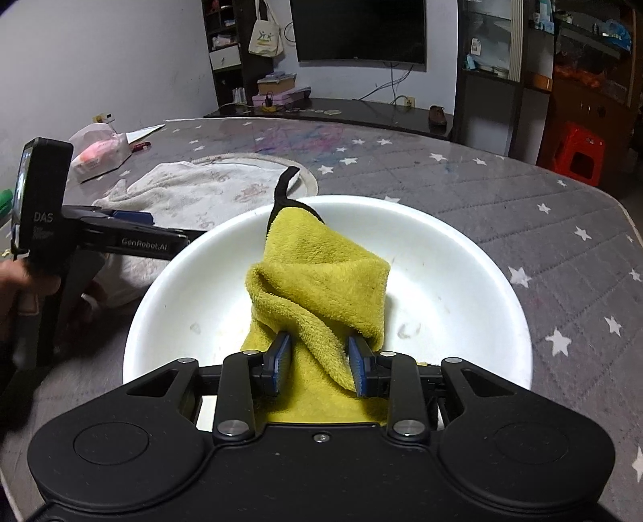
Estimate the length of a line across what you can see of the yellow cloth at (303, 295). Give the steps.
Real size ≈ 7.1 cm
Edge pixels: (249, 296), (385, 295)
Size in the image = √((385 − 249)² + (296 − 295)²) = 136 px
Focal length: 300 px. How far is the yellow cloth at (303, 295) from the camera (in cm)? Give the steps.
Depth = focal length × real size / size in the image = 300 × 7.1 / 136 = 15.7 cm
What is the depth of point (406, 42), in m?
1.640
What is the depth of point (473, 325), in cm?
16.3
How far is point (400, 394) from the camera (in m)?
0.069
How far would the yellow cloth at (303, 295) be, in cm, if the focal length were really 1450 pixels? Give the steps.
Depth = focal length × real size / size in the image = 1450 × 7.1 / 136 = 75.7 cm
